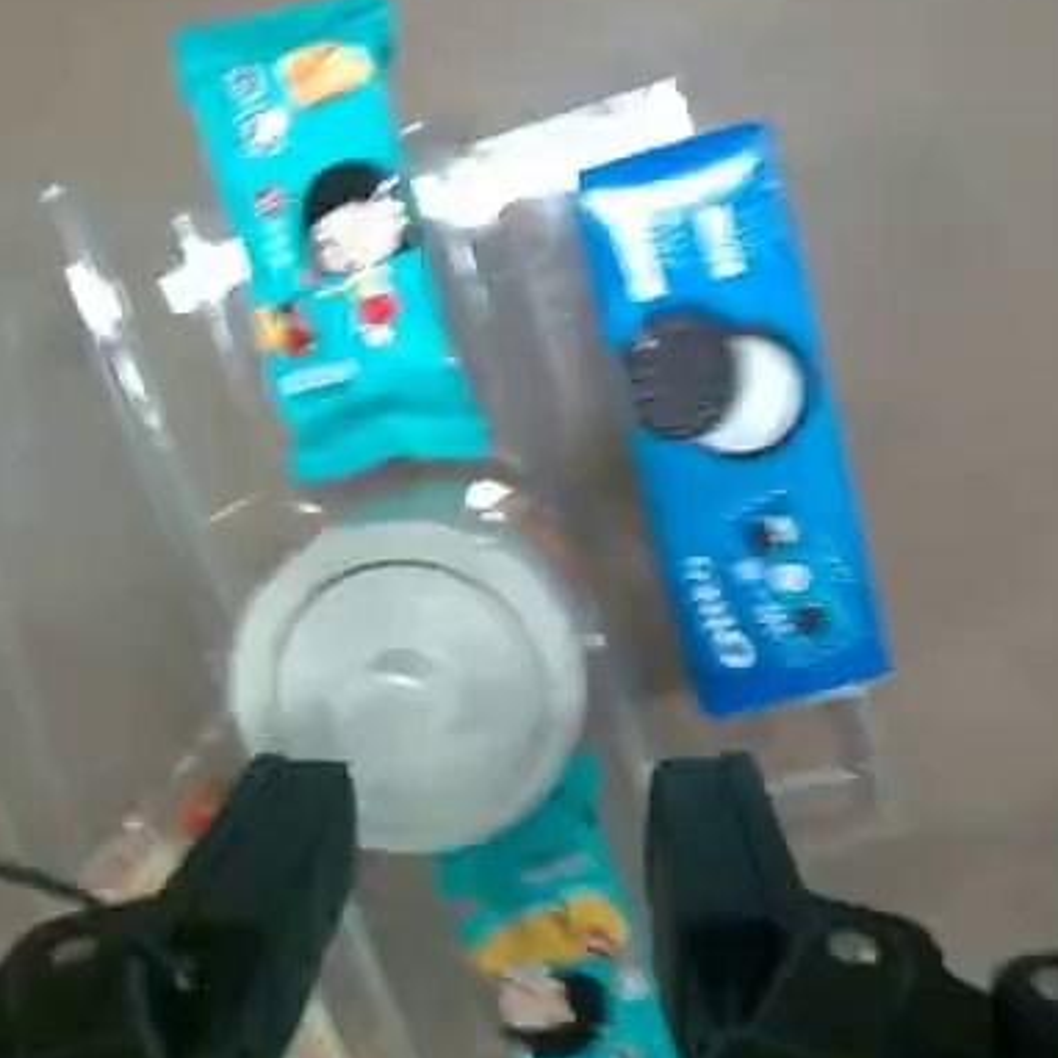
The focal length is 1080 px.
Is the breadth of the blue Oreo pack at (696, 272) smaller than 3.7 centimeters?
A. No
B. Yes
A
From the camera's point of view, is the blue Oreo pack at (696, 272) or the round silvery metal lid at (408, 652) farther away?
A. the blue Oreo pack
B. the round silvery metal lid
A
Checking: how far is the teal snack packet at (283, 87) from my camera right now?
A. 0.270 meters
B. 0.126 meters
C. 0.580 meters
A
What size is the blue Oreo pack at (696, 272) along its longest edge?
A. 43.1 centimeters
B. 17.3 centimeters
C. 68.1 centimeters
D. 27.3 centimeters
B
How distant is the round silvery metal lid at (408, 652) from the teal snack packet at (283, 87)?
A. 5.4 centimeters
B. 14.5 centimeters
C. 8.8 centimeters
B
